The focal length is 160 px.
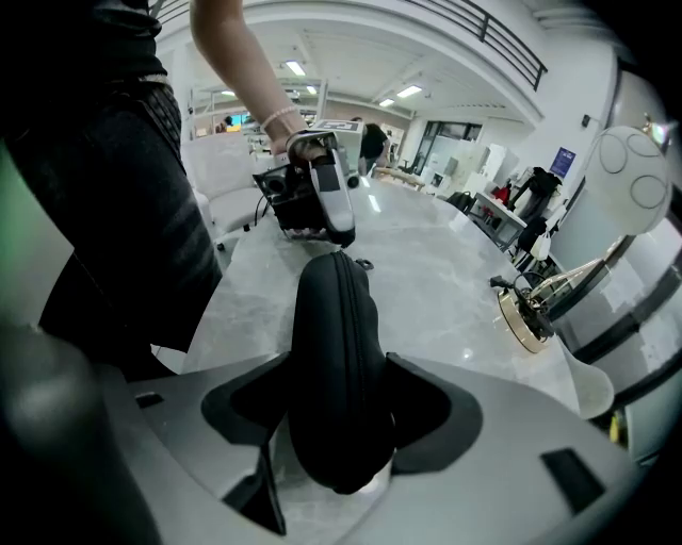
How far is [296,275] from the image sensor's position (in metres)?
0.183

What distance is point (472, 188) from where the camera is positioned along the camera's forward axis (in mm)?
2130

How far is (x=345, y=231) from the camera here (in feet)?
0.457

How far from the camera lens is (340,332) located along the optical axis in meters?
0.084

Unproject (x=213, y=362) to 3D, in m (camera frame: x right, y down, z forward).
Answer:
(-0.104, 0.071, 0.103)

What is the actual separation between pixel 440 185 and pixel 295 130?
4.085 m

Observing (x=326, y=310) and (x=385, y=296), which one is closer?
(x=326, y=310)

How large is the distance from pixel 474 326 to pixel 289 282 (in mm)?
247

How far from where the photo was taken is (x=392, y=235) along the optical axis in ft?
0.935

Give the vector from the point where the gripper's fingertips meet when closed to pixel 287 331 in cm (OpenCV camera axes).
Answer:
(-4.0, -0.3, 3.0)

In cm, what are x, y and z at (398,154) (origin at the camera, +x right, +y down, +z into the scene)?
(179.4, -377.3, 414.5)

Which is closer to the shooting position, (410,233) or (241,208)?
(410,233)

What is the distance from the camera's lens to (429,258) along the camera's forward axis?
260 mm

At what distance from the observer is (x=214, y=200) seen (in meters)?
0.950

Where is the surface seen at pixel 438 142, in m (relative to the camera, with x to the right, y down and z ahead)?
(2.556, -3.497, 3.077)

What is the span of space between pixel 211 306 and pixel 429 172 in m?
5.059

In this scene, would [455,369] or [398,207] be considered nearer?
[455,369]

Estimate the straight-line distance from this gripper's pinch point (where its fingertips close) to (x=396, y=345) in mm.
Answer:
75

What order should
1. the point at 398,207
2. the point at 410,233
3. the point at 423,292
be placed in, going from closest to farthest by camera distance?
the point at 423,292, the point at 410,233, the point at 398,207

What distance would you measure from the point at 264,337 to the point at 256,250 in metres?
0.122

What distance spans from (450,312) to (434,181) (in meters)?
4.622

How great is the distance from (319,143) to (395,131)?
18.810 ft

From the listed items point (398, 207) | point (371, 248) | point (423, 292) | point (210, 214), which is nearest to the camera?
point (423, 292)

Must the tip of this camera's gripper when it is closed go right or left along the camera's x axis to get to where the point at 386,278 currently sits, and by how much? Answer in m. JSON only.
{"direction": "right", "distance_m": 0.067}

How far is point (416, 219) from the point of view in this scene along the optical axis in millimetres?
366

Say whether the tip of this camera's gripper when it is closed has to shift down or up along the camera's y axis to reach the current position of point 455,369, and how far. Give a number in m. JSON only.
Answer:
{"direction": "down", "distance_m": 0.047}

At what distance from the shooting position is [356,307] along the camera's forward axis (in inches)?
3.63
